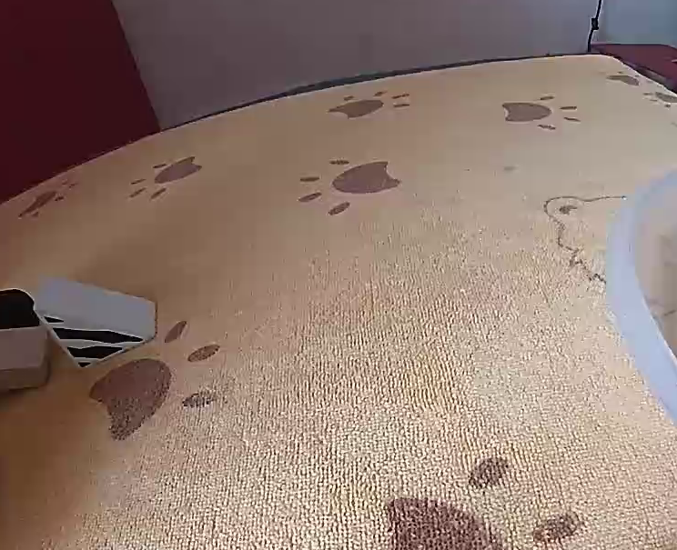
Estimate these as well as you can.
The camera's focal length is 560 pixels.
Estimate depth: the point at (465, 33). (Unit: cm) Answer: 144.6 cm
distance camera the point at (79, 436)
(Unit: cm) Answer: 20.7 cm
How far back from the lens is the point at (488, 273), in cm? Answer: 23.1 cm
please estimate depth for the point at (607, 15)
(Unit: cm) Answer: 136.9 cm
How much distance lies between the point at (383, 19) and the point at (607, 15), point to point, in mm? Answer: 628 mm
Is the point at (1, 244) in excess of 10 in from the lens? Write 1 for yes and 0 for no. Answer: 1
